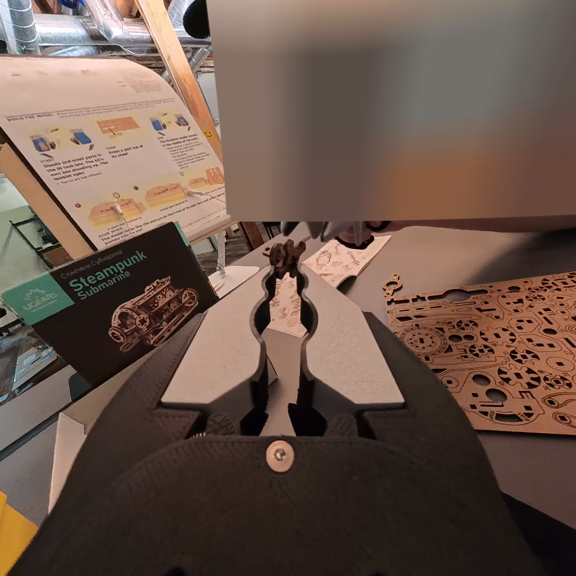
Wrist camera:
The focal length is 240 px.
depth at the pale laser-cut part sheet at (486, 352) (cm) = 19.9
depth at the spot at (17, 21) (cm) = 185.5
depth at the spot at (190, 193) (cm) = 45.4
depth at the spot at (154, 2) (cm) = 228.3
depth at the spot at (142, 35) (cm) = 244.9
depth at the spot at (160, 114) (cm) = 45.3
